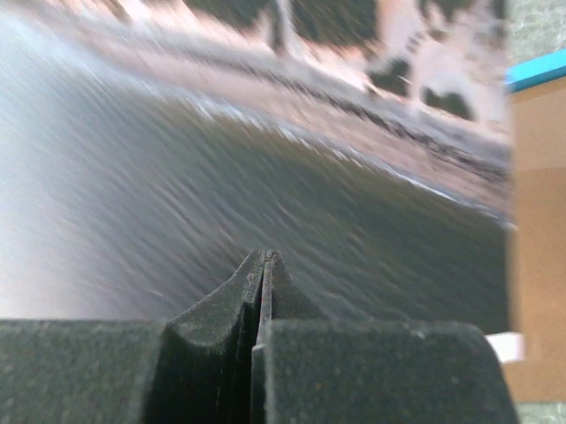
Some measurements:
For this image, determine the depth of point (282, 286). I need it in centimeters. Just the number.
10.2
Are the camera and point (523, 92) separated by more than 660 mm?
no
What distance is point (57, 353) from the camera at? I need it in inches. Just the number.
1.2
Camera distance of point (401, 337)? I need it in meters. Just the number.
0.033
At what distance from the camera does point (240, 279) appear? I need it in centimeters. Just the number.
10.8
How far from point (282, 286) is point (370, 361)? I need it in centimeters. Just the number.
7.2
